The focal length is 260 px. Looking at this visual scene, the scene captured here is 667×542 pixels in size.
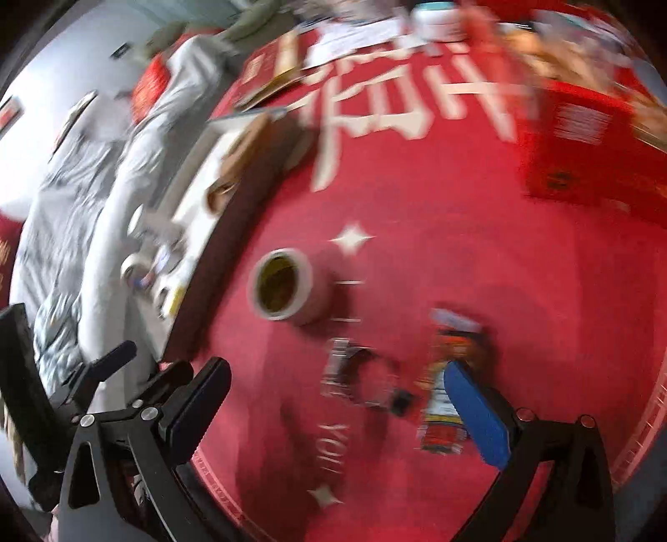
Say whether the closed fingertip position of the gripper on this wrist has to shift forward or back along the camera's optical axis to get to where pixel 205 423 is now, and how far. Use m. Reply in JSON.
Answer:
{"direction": "back", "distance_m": 0.054}

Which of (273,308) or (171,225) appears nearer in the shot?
(273,308)

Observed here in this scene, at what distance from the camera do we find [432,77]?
6.48 inches

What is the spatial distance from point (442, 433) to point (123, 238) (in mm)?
1012

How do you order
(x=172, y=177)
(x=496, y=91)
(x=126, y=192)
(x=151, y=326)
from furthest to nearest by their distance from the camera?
1. (x=126, y=192)
2. (x=172, y=177)
3. (x=151, y=326)
4. (x=496, y=91)

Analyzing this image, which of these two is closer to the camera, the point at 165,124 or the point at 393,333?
the point at 393,333

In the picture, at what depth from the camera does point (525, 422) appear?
58 millimetres

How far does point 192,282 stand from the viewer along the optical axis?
0.198m

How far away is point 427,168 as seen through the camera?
14.9 cm

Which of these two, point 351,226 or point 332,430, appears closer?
point 332,430

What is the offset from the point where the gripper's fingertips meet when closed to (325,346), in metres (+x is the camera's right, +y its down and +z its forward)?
(-0.007, 0.000, 0.024)

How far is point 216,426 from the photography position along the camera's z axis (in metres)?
0.181

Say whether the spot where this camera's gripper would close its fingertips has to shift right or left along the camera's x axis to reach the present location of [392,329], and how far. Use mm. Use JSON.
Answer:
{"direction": "right", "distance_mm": 30}

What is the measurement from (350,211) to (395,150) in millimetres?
57

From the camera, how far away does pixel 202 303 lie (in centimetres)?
21.5

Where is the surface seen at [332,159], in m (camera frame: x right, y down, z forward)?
(-0.003, -0.100, 0.188)

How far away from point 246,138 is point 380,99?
122 millimetres

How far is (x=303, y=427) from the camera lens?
0.480 feet

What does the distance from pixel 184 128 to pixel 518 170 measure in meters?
1.241

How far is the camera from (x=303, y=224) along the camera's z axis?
184 millimetres

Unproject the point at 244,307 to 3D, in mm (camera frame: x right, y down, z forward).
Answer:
(-71, 18, 192)

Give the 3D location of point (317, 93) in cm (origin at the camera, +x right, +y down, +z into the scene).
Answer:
(-2.0, -21.3, 22.7)

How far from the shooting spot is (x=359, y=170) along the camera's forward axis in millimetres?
173

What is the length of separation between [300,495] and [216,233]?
0.703 ft

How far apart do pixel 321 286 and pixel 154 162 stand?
1042 mm

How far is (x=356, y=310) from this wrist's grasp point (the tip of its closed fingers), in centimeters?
3.2

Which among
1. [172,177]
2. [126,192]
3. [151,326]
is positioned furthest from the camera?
[126,192]
